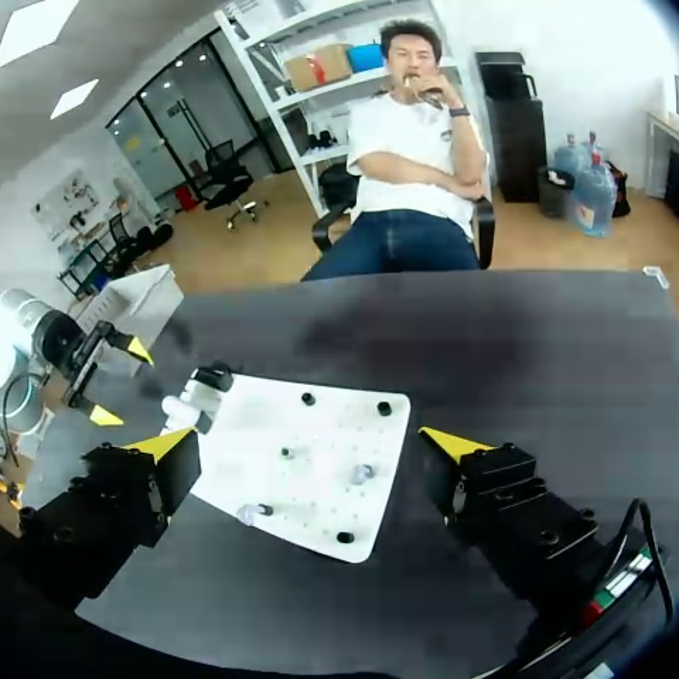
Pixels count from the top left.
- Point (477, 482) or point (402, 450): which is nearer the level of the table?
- Point (402, 450)
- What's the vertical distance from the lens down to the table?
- Around 26.0 centimeters
